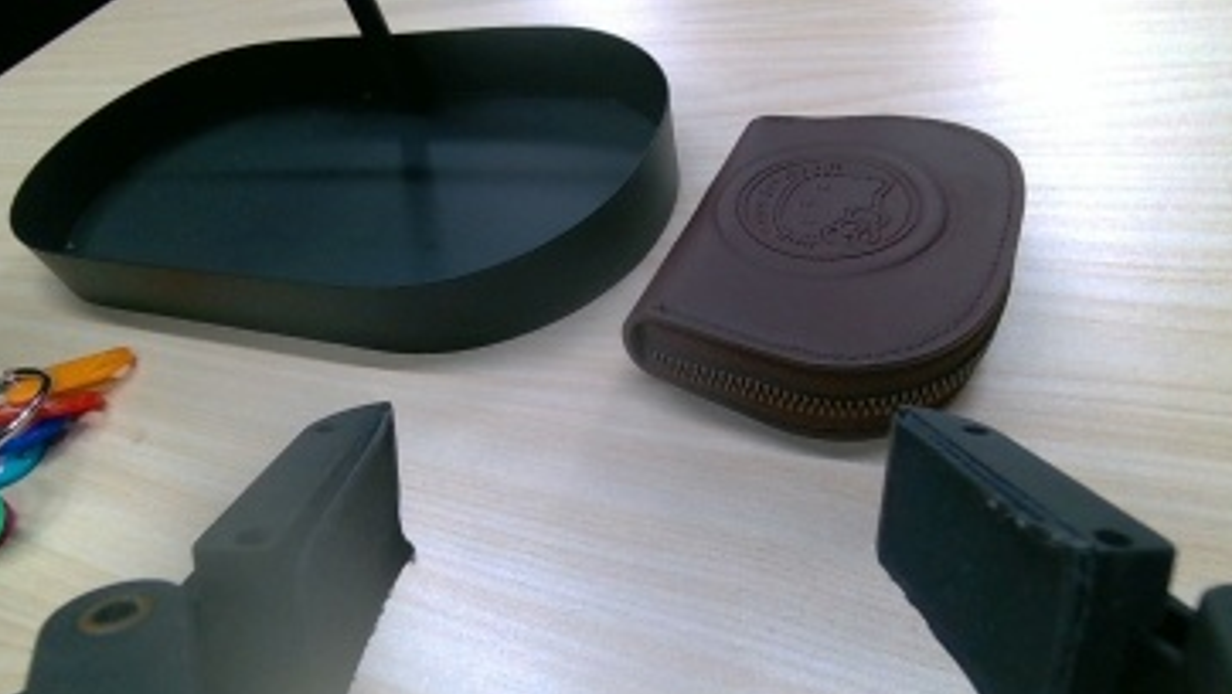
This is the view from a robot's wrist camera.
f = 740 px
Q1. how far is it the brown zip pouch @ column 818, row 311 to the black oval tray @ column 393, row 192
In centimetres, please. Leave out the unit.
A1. 19.2

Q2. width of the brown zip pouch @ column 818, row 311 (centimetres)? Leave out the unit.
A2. 8.3

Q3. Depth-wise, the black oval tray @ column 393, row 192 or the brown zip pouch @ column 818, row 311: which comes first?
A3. brown zip pouch

